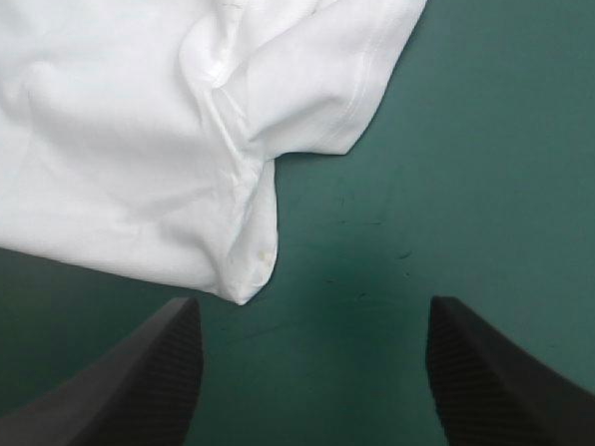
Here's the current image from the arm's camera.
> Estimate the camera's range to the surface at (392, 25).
26.2 cm
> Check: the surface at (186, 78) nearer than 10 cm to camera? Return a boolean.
False
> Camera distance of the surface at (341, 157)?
28.7 cm
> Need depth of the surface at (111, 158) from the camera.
28.3 cm
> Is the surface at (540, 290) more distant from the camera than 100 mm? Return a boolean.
True
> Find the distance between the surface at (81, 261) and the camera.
28.7 cm
